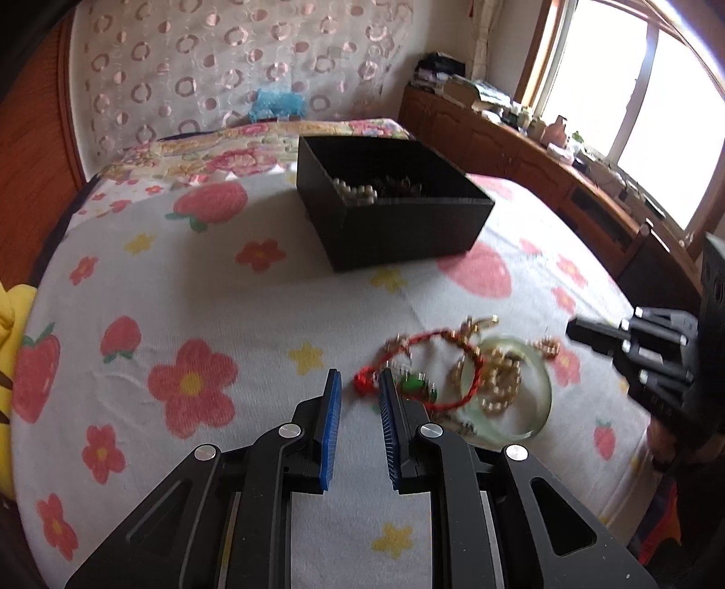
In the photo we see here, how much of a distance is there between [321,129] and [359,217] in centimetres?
121.6

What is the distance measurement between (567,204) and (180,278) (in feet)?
4.625

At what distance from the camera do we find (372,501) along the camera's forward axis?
0.350 feet

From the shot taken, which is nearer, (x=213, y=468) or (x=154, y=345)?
(x=213, y=468)

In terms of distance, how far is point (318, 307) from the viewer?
16.9 centimetres

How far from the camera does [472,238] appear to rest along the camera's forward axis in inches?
8.45

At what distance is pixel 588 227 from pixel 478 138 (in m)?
0.813

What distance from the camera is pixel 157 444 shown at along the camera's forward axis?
99 millimetres

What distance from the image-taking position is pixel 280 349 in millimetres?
148

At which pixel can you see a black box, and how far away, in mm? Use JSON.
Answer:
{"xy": [393, 227], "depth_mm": 172}

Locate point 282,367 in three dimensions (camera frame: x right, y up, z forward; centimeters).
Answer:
(-4.2, -3.1, 14.1)

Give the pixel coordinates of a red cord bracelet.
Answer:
(454,399)

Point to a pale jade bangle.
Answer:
[538,408]

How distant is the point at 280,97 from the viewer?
1422mm

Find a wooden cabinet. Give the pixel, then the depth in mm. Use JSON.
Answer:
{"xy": [544, 163], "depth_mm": 987}

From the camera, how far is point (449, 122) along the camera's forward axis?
4.735 feet

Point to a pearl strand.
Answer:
(493, 386)

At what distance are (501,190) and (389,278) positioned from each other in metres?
0.298

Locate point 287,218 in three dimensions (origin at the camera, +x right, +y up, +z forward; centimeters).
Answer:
(-6.2, 7.5, 21.9)

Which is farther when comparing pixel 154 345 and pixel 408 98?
pixel 408 98

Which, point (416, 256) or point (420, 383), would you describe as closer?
point (420, 383)

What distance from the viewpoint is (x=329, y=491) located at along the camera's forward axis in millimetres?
107
